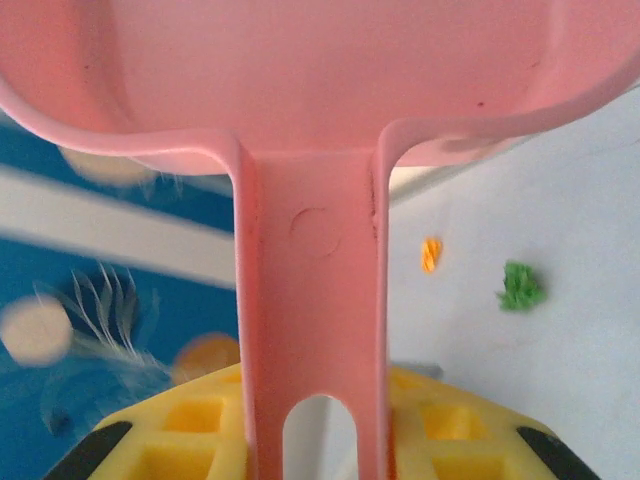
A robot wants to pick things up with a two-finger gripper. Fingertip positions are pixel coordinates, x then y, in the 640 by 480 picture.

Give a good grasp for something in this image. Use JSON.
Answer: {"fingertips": [[514, 316], [534, 262]]}

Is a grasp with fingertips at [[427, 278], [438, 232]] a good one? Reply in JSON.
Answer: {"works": true}

